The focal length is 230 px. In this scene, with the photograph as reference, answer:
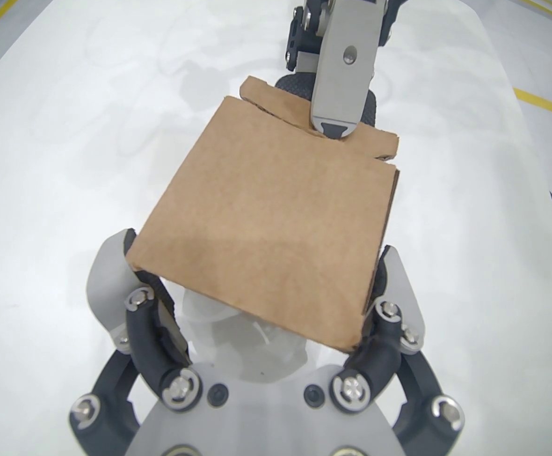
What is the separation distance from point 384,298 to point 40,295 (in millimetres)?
198

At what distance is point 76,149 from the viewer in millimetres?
166

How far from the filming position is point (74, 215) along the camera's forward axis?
0.487ft

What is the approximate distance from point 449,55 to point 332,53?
0.343 metres

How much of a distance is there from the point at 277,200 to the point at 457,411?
91 millimetres

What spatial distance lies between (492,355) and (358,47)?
0.740 ft

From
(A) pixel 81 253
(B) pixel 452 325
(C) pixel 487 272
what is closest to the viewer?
(A) pixel 81 253

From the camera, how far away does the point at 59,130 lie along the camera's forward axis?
0.556 ft

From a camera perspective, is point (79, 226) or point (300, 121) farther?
point (79, 226)

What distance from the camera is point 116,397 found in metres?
0.065

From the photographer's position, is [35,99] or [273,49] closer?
[35,99]

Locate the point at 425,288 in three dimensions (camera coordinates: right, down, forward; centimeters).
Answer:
(11.5, 4.6, 16.9)

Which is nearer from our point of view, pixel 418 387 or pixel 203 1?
pixel 418 387

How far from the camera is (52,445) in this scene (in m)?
0.100

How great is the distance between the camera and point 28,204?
0.146 m

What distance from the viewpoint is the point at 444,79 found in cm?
27.0

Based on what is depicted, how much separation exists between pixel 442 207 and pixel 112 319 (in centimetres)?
24.7

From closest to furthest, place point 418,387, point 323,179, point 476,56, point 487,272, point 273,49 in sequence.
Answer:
point 418,387, point 323,179, point 487,272, point 273,49, point 476,56

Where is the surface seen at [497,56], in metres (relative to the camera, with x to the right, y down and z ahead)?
(0.337, -0.261, 0.319)

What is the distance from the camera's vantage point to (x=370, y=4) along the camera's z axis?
0.249 ft

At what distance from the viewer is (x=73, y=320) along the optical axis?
4.95 inches

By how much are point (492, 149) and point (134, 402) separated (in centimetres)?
38.9

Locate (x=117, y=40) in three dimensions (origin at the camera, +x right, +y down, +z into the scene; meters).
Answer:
(-0.160, -0.191, 0.213)
